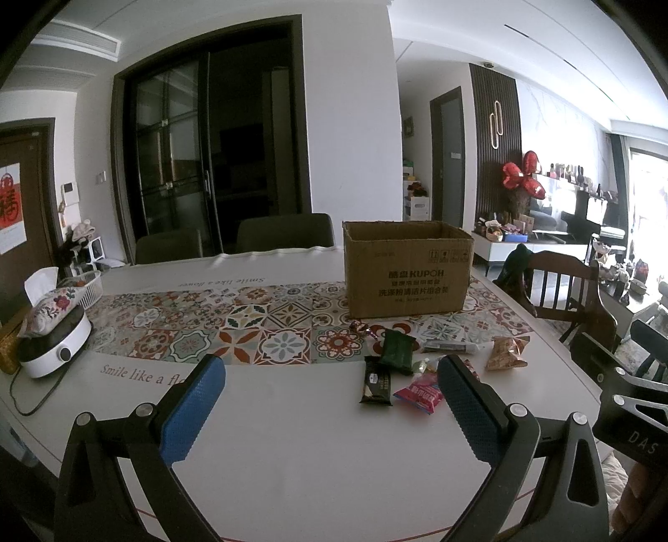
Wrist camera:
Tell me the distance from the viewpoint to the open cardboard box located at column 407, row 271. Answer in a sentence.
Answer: The open cardboard box located at column 407, row 271 is at a depth of 42.4 centimeters.
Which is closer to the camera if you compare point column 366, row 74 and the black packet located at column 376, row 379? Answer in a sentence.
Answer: In the comparison between point column 366, row 74 and the black packet located at column 376, row 379, the closer to the camera is the black packet located at column 376, row 379.
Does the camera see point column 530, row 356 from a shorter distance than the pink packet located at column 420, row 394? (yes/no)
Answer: no
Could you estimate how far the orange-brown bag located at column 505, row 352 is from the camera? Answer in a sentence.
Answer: The orange-brown bag located at column 505, row 352 is at a depth of 30.2 centimeters.
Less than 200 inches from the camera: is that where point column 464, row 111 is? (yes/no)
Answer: yes
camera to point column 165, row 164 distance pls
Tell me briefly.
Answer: Point column 165, row 164 sits 146.5 centimeters from the camera.
